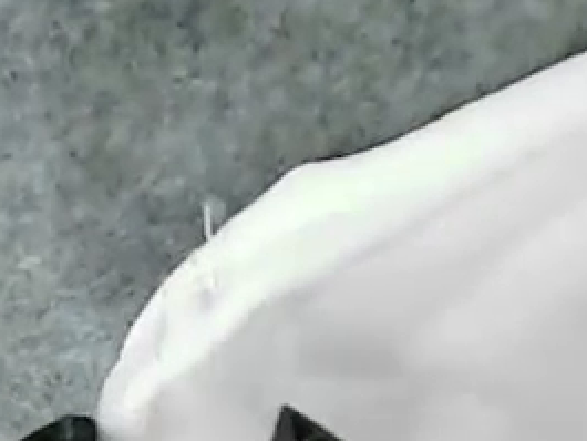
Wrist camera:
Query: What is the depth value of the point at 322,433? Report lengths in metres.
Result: 0.121
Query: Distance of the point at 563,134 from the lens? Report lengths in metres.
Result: 0.129
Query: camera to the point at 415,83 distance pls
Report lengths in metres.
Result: 0.121
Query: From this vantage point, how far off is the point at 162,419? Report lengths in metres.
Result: 0.134
